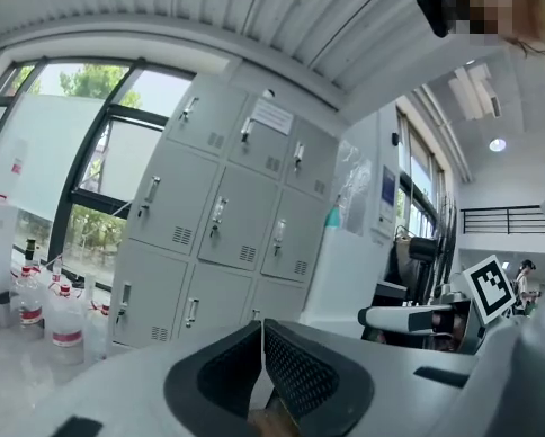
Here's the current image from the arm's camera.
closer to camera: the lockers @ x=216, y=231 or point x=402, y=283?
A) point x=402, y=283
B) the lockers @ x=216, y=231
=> B
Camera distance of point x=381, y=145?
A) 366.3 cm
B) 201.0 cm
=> B
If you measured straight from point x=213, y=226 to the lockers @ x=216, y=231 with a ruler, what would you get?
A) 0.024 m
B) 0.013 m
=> A
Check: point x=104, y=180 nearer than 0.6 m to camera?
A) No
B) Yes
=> A
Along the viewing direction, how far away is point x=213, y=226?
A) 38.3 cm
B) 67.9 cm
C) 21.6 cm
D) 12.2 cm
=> B
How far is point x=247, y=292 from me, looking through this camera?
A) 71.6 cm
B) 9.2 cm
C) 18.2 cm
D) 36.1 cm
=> A
